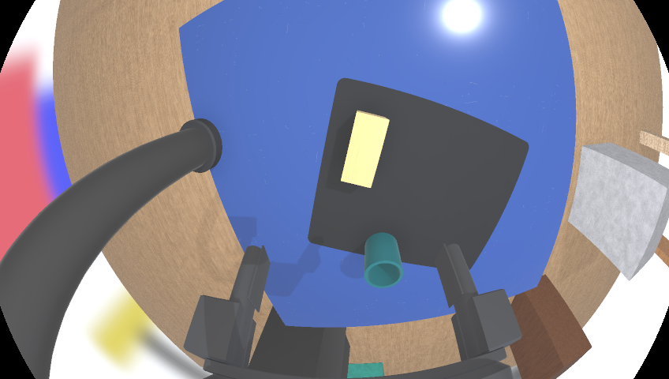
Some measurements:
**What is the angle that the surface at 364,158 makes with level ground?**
About 0°.

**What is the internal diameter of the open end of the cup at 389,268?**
About 47 millimetres.

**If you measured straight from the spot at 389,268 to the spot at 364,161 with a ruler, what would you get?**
About 182 millimetres.

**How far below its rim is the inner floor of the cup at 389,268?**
About 68 millimetres.

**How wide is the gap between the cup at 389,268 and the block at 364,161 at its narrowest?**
About 97 millimetres.

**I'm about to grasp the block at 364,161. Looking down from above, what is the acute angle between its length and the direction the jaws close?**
About 78°.

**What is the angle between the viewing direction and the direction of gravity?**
About 24°.

